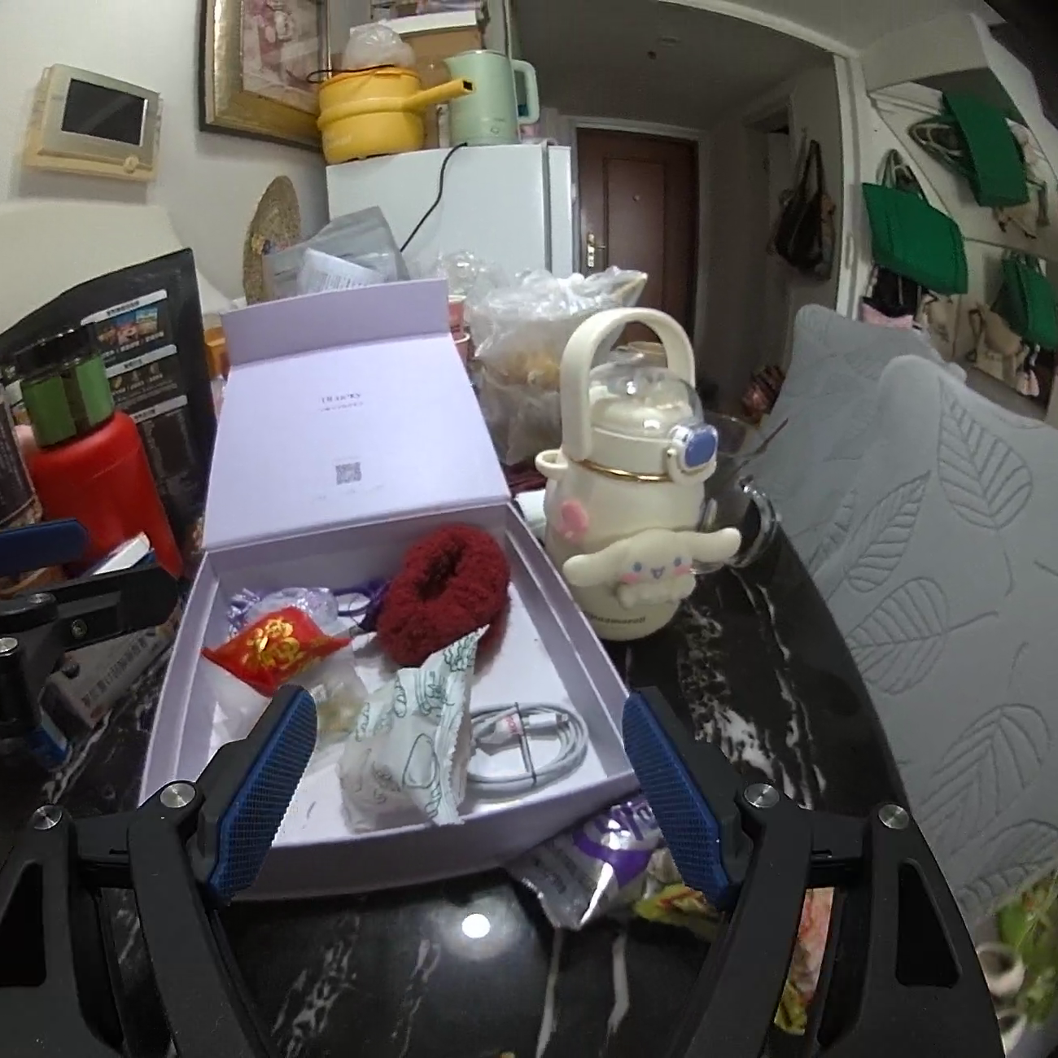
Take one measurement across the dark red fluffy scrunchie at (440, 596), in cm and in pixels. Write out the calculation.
Physical size ≈ 9.0 cm
Opposite edges: (376, 626), (505, 555)
Size in pixels = √((505 - 376)² + (626 - 555)²) = 147 px
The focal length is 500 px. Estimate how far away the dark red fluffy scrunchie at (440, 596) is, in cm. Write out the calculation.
Distance = focal length × physical size / size in pixels = 500 × 9.0 / 147 = 30.6 cm
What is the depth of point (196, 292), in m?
0.350
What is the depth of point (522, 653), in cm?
30.3
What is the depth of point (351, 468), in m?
0.356
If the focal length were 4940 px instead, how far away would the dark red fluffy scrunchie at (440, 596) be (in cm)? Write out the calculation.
Distance = focal length × physical size / size in pixels = 4940 × 9.0 / 147 = 302.4 cm
